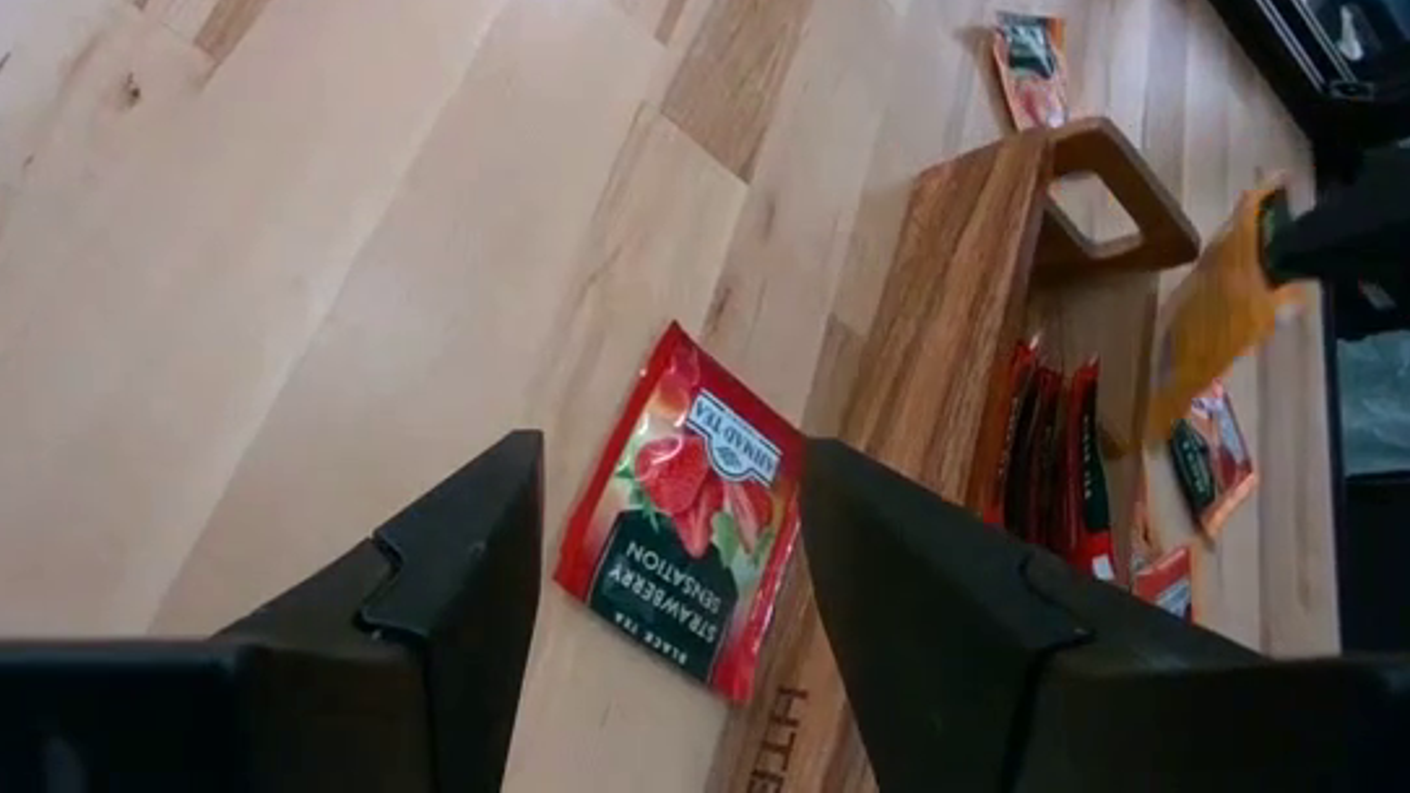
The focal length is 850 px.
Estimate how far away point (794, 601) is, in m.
0.229
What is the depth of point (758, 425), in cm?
23.5
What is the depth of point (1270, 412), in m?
0.461
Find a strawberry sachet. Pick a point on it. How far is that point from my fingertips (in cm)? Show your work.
Where the fingertips would meet: pixel (692, 480), depth ≈ 11.0 cm
Strawberry sachet: pixel (685, 505), depth ≈ 21.5 cm
Ahead = object depth - fingertip depth = 21.5 - 11.0 = 10.5 cm
Right of the fingertips ≈ 0.8 cm
Down from the fingertips ≈ 2.5 cm
Distance = √(ahead² + right² + down²) = √(10.5² + 0.8² + 2.5²) = 10.8 cm
